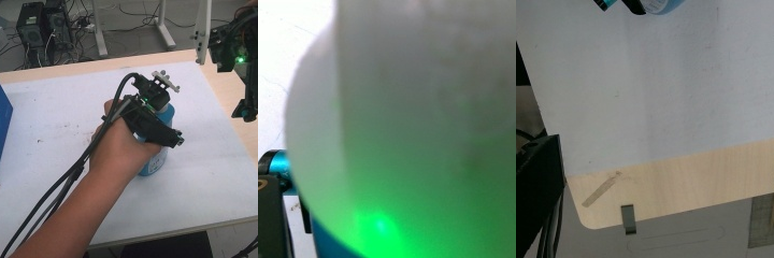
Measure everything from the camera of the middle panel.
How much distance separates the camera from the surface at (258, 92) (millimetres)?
The camera is 256 millimetres from the surface at (258, 92).
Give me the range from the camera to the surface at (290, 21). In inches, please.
It's 11.4 inches away.
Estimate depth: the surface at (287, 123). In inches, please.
I'd say 9.1 inches.
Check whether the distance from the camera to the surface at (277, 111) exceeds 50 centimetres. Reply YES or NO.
NO.
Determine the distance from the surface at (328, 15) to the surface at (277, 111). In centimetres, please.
~13.1 centimetres
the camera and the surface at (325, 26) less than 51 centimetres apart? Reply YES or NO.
YES.
